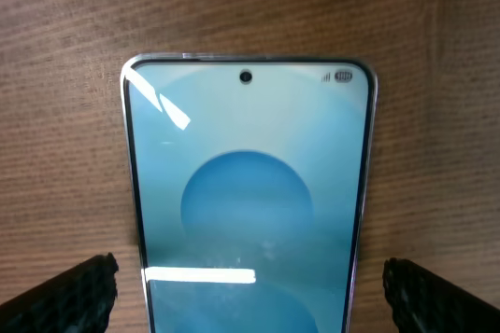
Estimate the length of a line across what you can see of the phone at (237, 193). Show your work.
Actual size: about 7.6 cm
Edge pixels: (134, 193), (364, 193)
Size in pixels = 364 - 134 = 230 px
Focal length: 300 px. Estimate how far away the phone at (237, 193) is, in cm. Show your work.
Distance from the camera = focal length * actual size / size in pixels = 300 * 7.6 / 230 = 9.9 cm
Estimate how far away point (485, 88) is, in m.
0.089
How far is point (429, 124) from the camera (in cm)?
9.3
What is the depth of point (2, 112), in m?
0.096
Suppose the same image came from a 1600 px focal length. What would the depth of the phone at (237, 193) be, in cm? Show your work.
Distance from the camera = focal length * actual size / size in pixels = 1600 * 7.6 / 230 = 52.9 cm
